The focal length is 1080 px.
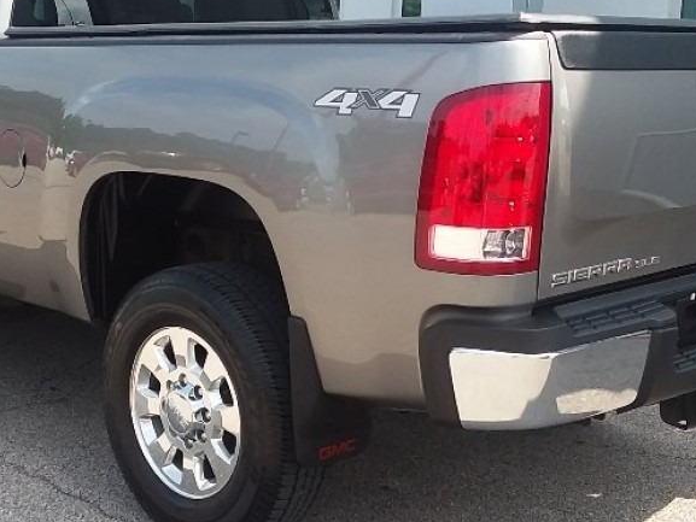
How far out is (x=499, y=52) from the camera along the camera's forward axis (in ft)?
8.15

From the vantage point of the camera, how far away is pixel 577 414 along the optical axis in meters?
2.66

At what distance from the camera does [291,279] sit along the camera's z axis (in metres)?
2.85

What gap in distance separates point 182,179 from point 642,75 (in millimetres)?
1388

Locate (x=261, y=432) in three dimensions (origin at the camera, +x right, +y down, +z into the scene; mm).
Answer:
(-240, 471, 2970)

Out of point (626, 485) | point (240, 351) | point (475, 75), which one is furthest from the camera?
point (626, 485)

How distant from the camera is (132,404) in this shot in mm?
3352

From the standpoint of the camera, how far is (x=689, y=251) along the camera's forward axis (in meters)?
3.09

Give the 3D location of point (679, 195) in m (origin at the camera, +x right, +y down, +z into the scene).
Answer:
(0.88, -0.18, 2.94)

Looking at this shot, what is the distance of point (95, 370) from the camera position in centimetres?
495

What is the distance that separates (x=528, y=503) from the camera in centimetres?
376

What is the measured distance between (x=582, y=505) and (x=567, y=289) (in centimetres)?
131

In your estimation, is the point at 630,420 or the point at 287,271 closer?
the point at 287,271

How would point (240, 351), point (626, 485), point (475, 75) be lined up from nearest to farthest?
point (475, 75), point (240, 351), point (626, 485)

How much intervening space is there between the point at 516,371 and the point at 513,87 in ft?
2.16

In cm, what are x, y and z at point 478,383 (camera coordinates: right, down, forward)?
(30, 29, 258)

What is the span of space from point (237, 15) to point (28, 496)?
2294 millimetres

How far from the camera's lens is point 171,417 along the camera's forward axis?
3.26 metres

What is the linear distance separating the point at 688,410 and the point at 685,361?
534 millimetres

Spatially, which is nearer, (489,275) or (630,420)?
(489,275)

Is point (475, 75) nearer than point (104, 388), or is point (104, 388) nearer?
point (475, 75)

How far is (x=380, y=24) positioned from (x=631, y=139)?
0.69 m

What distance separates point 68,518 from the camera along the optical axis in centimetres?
343
